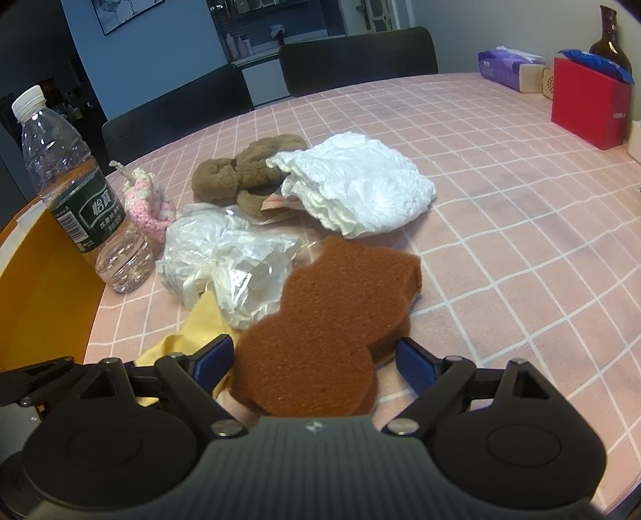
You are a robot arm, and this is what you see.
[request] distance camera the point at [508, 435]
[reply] The camera is 2 inches from the point at [508, 435].
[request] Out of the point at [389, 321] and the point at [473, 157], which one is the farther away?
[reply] The point at [473, 157], by depth.
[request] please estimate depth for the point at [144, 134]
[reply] The depth is 24 inches.
